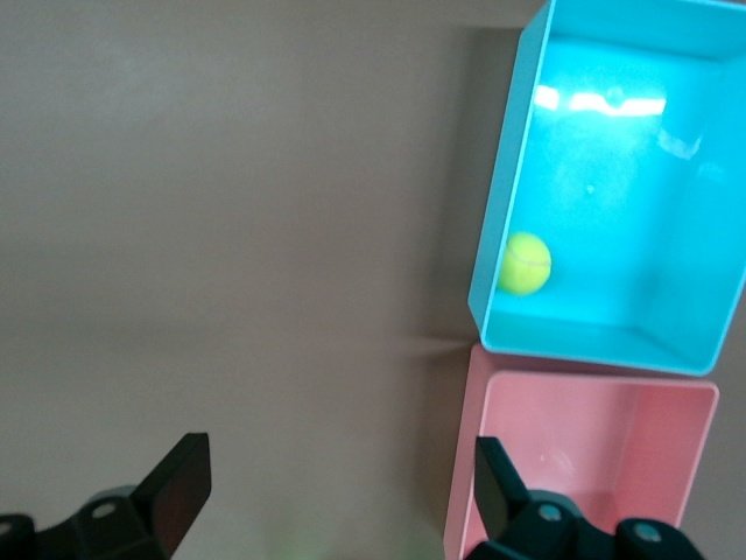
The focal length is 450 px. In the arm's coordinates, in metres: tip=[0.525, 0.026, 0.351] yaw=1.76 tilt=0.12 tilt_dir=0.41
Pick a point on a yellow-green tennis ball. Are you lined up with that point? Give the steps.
Yellow-green tennis ball: pixel (527, 259)
Spot straight below the gripper: (354, 261)
Gap right in the picture ~ 0.175 m
Gap up in the picture ~ 0.010 m
Picture right, in the arm's axes = (cos(yaw), sin(yaw)) = (cos(1.76), sin(1.76)) = (-0.188, 0.982)
Picture up, in the arm's axes = (-sin(yaw), cos(yaw)) = (-0.982, -0.188)
Move = gap right * picture right + gap up * picture up = 0.175 * (-0.188, 0.982) + 0.010 * (-0.982, -0.188) = (-0.043, 0.170) m
Target = tip + move = (0.525, 0.026) + (-0.043, 0.170) = (0.482, 0.196) m
Distance to move = sqrt((-0.043)**2 + 0.170**2) = 0.175 m
Lined up (within 0.02 m)? 0.175 >= 0.02, so no
